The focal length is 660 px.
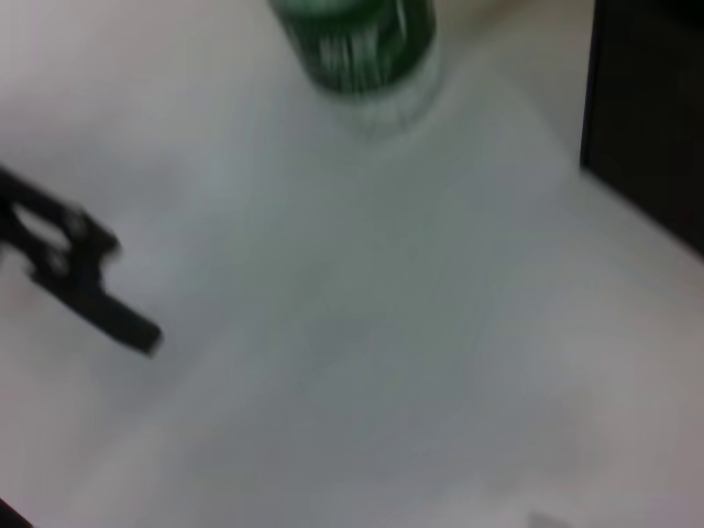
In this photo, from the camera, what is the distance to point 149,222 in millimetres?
310

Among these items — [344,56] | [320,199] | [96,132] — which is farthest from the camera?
[96,132]

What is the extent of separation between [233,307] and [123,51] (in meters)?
0.16

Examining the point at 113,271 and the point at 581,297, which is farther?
the point at 113,271

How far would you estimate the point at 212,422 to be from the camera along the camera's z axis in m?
0.27

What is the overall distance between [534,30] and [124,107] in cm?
19.9

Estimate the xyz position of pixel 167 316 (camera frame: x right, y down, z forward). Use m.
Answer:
(-0.084, 0.022, 0.292)

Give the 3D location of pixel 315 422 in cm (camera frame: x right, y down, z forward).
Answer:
(-1.7, 6.2, 26.1)

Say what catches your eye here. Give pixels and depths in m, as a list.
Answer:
- pen holder (648, 109): 0.201 m

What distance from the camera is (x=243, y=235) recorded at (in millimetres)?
295

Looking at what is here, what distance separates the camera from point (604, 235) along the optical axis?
10.04 inches

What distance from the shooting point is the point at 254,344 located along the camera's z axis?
278mm

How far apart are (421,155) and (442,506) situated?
0.14 metres

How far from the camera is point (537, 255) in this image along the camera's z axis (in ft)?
0.85

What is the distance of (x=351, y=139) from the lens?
11.66 inches

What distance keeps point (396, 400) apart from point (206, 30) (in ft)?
0.69

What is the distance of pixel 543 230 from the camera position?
261 mm
